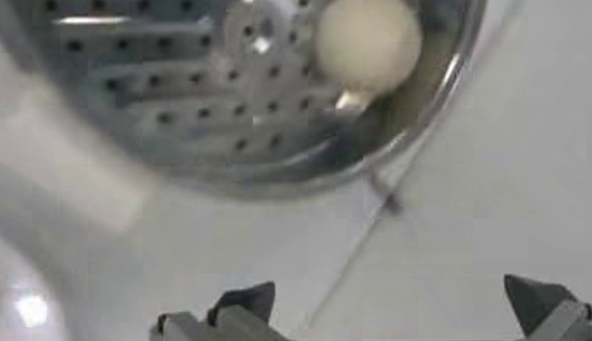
(1) How far off is the spot at pixel (284, 128) from whoever took this picture? A rough figure will do.
Solution: 395 mm
(2) Looking at this photo, would you say the spot at pixel (537, 198) is nearer to the camera than the baozi seen at (367, 38)?
Solution: no
(3) Tell me the distance from the viewpoint to the spot at pixel (518, 241). A rough figure will do.
Solution: 486 mm
(4) What depth would a depth sensor at the camera report for the spot at pixel (363, 328)? A rough figure will do.
Solution: 556 mm
(5) What distance is the spot at pixel (372, 188) from the camera at? A rough figure will do.
Solution: 610 mm
(6) Is the camera more than 200 mm away from the spot at pixel (324, 105)?
Solution: yes
(7) 300 mm: is the spot at pixel (317, 238) farther than that from the camera?
Solution: yes
